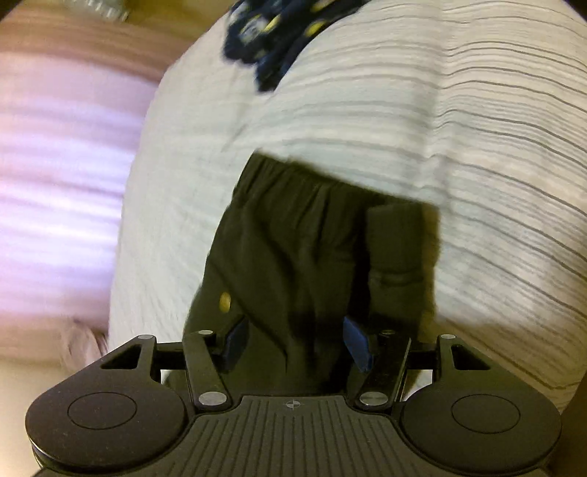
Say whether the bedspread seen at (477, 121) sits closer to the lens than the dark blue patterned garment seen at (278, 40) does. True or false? true
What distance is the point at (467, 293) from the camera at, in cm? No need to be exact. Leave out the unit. 14
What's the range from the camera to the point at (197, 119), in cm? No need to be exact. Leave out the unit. 51
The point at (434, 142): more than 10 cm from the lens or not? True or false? true
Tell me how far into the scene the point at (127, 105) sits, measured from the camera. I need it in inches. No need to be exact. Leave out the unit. 53
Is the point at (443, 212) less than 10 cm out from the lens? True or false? false
